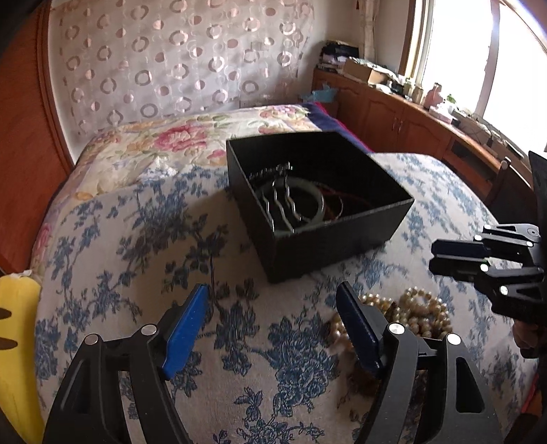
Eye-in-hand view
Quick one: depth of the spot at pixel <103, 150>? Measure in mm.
790 mm
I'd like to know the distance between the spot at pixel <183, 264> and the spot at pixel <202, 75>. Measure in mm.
1950 mm
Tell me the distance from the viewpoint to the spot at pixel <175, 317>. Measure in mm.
80 mm
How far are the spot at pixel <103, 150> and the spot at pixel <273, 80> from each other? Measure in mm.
1598 mm
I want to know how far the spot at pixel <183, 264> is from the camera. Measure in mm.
164 mm
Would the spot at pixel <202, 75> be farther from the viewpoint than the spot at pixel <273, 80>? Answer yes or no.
no
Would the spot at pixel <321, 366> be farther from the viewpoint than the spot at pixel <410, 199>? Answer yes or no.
no
